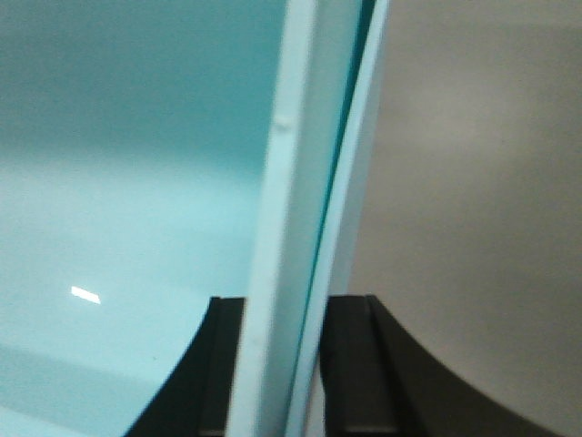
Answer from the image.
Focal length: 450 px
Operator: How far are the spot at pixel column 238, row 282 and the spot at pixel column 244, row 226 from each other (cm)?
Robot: 2.9 cm
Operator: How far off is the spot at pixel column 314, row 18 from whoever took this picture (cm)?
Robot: 7.0 cm
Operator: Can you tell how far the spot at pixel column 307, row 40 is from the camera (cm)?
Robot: 6.9 cm
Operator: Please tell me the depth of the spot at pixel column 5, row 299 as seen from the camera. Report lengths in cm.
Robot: 21.6 cm
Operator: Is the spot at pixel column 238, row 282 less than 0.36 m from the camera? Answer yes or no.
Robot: Yes
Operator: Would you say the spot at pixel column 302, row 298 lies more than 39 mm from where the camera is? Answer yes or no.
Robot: Yes
